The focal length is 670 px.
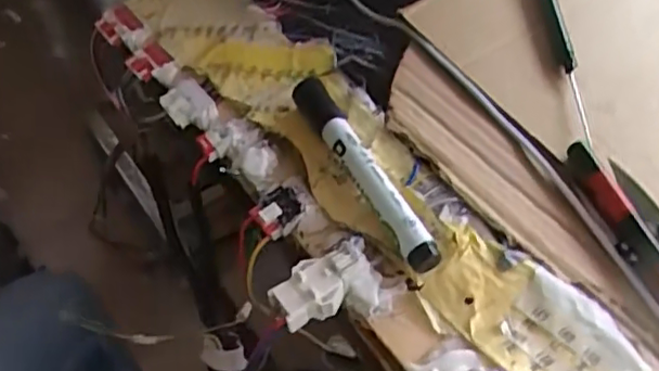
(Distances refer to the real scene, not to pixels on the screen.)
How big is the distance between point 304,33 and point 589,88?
18.2 centimetres

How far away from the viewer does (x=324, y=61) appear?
1.365 ft

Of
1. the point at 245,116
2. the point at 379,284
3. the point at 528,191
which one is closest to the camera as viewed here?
the point at 379,284

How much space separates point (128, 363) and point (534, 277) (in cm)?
55.8

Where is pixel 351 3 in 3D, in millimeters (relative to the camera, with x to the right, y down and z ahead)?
(17, -136, 502)

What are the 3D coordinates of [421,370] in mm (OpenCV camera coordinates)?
(40, 81, 295)

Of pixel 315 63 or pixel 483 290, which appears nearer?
pixel 483 290

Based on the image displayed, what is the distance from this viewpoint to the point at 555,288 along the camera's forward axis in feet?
1.024

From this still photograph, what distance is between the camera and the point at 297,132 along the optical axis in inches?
14.73

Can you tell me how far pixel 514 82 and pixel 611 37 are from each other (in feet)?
0.242

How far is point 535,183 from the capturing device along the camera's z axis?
0.361 m

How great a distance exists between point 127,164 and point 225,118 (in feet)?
2.586

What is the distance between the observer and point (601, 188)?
0.339 meters

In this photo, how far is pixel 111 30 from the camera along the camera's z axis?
466 mm

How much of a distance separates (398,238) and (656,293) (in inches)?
4.73

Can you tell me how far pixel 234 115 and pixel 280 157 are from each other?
47mm

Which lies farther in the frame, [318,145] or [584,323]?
[318,145]

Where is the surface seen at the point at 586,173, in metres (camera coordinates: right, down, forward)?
(0.134, -0.007, 0.350)

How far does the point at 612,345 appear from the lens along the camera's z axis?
0.961ft

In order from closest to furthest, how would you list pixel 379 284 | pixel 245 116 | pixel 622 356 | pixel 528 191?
pixel 622 356, pixel 379 284, pixel 528 191, pixel 245 116

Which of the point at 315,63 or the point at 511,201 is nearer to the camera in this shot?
the point at 511,201

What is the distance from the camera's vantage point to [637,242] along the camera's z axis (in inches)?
12.74

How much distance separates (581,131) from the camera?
0.378 metres
